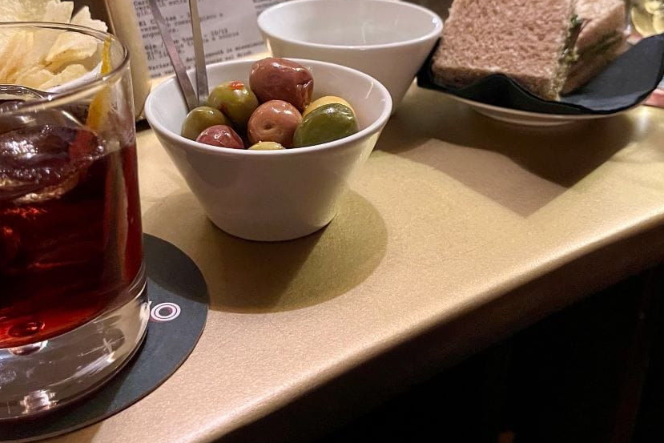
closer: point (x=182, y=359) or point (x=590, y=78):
point (x=182, y=359)
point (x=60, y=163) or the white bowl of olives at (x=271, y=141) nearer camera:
point (x=60, y=163)
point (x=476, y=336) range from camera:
15 inches
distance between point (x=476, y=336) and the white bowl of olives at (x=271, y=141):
4 inches
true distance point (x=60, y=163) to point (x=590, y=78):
12 inches
